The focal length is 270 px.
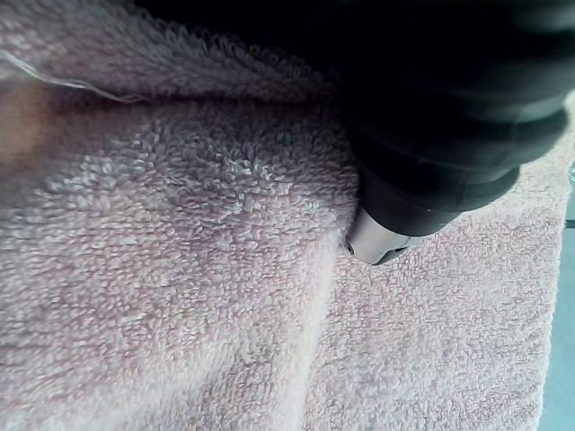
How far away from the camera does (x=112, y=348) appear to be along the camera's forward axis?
6.8 centimetres

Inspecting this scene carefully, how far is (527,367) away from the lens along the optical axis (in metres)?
0.122

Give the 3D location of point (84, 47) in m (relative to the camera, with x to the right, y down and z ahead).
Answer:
(-0.049, -0.041, 0.064)

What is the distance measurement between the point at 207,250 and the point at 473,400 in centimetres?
12.6

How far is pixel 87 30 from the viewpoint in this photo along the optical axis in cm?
6.2

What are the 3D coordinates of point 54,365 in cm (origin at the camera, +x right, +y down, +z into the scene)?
(-5.9, 3.4, 6.8)

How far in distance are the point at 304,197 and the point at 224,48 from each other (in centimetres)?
4.1

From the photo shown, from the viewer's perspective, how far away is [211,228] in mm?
67

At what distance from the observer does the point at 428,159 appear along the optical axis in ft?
0.210

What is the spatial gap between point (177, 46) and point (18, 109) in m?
0.043

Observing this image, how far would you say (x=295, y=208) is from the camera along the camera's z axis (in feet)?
0.229

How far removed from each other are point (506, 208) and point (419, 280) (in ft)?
0.171

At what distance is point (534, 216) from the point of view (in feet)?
0.416

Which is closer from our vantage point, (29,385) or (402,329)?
(29,385)

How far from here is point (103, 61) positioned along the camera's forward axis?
2.64 inches

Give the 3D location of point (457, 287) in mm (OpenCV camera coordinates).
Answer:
(67, 26, 116)

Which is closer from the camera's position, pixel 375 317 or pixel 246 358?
pixel 246 358

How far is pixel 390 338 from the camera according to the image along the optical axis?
10.8 cm

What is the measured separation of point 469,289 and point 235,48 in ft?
0.403

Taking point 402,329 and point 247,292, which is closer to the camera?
point 247,292

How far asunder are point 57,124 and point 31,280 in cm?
4.0
